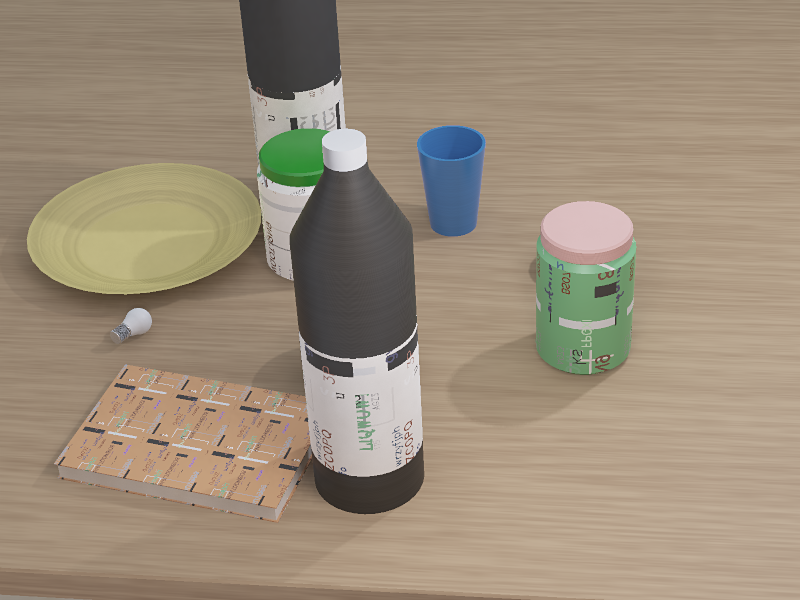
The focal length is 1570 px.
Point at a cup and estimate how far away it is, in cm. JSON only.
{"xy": [452, 177], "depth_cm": 147.0}
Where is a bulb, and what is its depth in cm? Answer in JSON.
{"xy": [132, 325], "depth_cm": 139.9}
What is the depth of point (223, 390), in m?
1.323
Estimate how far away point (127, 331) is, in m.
1.398
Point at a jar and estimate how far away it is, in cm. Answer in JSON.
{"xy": [585, 287], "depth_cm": 128.1}
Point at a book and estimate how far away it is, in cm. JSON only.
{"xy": [193, 443], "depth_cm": 127.1}
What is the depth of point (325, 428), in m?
1.180
